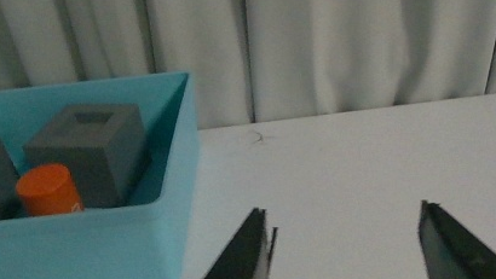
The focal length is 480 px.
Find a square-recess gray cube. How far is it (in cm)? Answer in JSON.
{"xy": [97, 139], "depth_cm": 48.7}
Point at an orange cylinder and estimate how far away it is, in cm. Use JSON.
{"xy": [46, 190], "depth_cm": 43.0}
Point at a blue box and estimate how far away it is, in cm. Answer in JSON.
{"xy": [127, 248], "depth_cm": 39.4}
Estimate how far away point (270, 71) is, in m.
0.620
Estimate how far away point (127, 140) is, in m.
0.528
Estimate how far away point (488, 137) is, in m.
0.602
